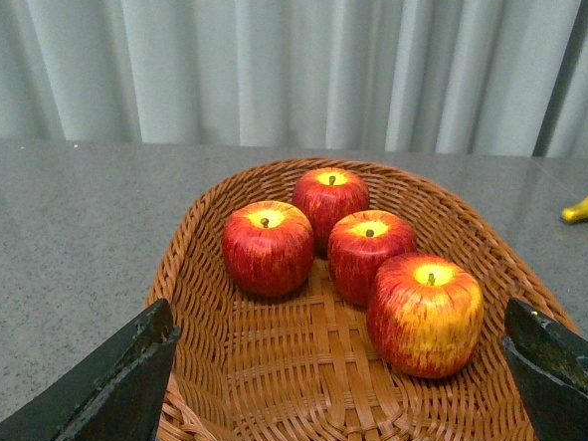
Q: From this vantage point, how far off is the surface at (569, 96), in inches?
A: I'd estimate 23.4 in.
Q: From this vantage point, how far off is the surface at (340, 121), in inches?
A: I'd estimate 25.0 in.
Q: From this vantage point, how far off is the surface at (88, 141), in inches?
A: I'd estimate 25.9 in.
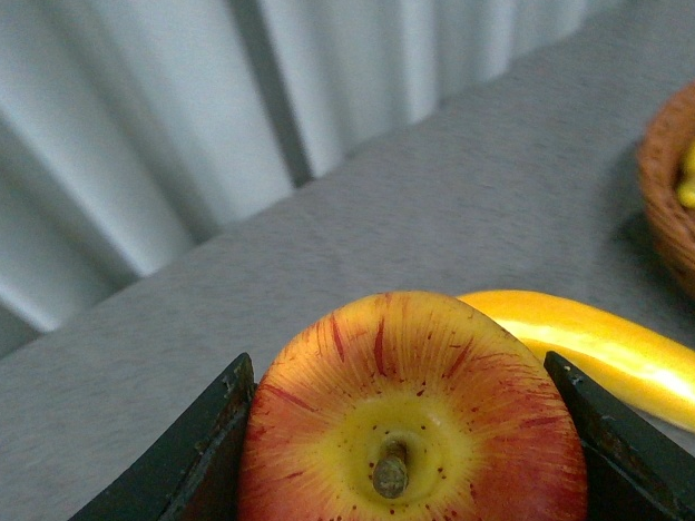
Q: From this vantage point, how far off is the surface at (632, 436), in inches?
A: I'd estimate 2.7 in.
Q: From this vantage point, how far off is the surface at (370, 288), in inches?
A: I'd estimate 12.5 in.
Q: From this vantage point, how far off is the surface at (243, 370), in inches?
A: I'd estimate 3.4 in.
